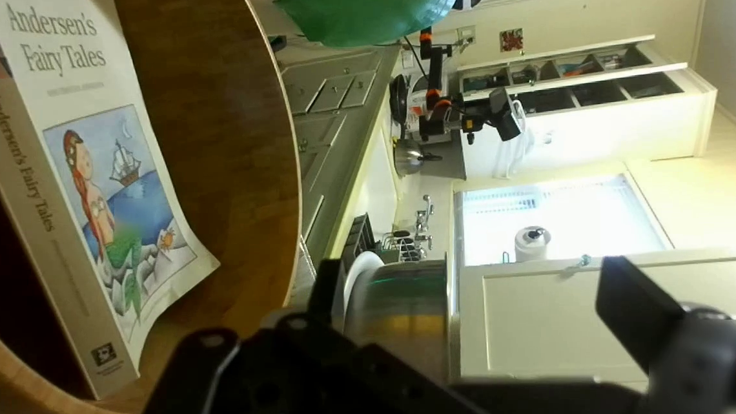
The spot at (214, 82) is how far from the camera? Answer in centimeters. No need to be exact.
Around 38 cm.
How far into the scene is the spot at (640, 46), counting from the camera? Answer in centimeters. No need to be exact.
Around 467 cm.
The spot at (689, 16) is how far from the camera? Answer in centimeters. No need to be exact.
Around 445 cm.
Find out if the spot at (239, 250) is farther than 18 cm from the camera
Yes.
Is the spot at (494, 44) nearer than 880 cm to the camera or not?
Yes.
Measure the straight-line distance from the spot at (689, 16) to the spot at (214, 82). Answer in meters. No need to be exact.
Around 5.47 m.
